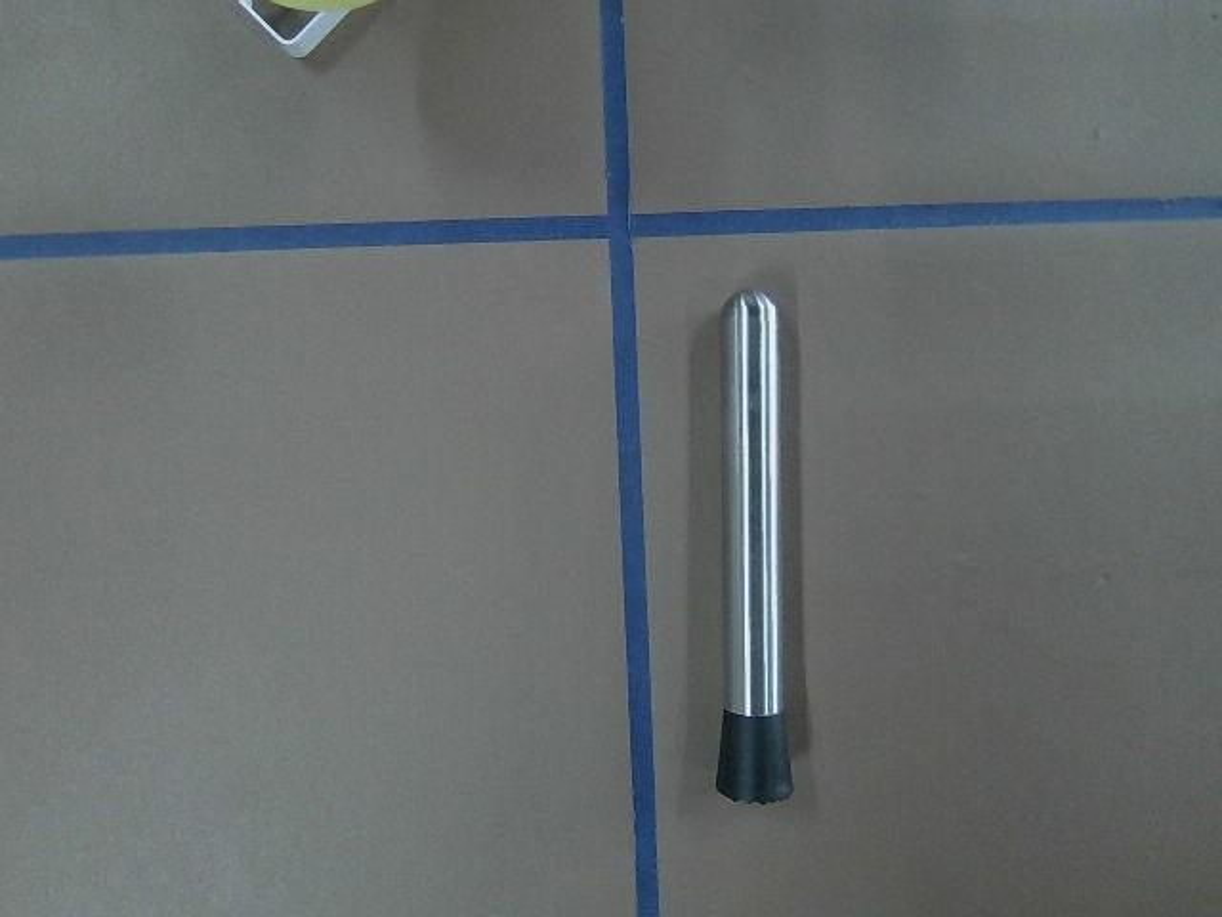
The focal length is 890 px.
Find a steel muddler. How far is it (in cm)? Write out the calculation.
Pixel: (749, 554)
Edges: (755, 293), (755, 803)
Size in pixels = 803 - 293 = 510 px
Physical size ≈ 21.0 cm
Distance from the camera = focal length * physical size / size in pixels = 890 * 21.0 / 510 = 36.6 cm
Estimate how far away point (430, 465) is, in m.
0.375
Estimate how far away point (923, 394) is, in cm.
38.3
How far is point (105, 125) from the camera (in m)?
0.361
